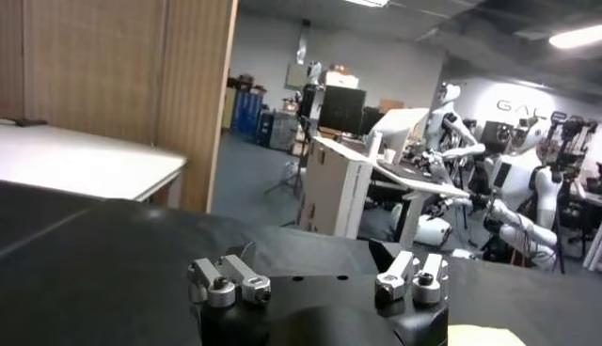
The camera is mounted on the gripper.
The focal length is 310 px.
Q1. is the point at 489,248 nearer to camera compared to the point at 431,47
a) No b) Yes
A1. b

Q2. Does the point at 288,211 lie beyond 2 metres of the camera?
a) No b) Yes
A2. b

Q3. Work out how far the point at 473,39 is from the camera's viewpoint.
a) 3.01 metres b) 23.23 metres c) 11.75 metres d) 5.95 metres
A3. d

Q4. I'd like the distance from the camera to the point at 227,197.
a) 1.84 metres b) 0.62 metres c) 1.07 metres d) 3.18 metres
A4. d

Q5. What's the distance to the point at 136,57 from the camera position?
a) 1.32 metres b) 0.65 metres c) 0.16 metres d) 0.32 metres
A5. a

